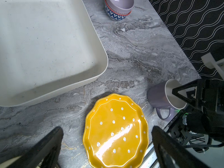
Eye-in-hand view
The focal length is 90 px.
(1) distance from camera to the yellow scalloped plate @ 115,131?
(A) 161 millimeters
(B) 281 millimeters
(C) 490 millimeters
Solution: B
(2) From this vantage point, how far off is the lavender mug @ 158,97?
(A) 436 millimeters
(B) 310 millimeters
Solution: B
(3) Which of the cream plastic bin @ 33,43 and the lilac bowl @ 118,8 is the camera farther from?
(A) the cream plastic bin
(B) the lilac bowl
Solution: B
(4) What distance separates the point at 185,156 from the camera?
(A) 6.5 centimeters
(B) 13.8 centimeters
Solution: A
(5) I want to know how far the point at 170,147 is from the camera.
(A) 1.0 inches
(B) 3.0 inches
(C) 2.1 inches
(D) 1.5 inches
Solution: B
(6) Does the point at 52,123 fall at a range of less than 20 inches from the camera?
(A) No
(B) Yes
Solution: B
